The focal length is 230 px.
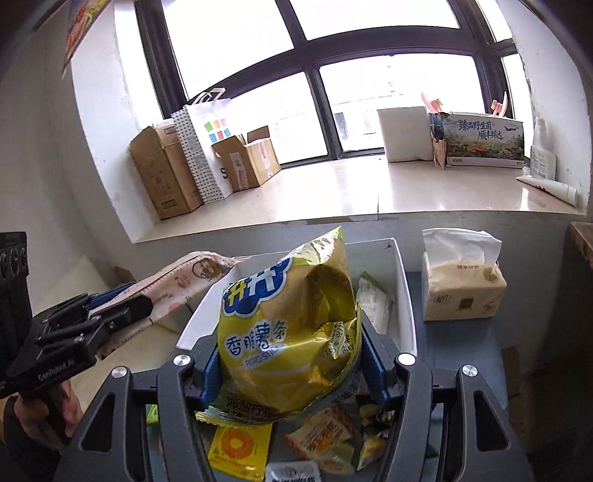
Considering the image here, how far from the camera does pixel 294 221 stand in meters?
0.46

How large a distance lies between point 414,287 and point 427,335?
0.365 ft

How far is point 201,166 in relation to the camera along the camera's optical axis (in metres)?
0.75

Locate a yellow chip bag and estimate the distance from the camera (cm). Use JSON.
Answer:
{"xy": [285, 334], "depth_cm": 8.2}

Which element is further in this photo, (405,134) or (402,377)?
(405,134)

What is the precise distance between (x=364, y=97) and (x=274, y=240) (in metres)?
0.69

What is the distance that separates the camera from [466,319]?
28.1 cm

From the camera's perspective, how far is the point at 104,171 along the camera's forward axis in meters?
0.63

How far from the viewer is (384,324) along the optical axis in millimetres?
304

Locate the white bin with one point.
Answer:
(402, 297)

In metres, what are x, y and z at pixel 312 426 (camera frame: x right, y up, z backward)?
(0.024, -0.201, -0.215)

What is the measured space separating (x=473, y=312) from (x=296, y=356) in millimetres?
345

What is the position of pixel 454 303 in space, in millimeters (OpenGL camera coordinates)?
(241, -70, -271)

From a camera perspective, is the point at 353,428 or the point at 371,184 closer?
the point at 353,428

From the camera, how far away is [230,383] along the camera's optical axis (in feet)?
0.27

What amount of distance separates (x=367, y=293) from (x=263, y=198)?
0.44 metres

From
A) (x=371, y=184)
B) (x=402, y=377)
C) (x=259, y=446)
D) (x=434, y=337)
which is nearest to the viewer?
(x=402, y=377)

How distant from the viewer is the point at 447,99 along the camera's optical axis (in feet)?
1.86

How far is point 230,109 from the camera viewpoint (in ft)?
2.72
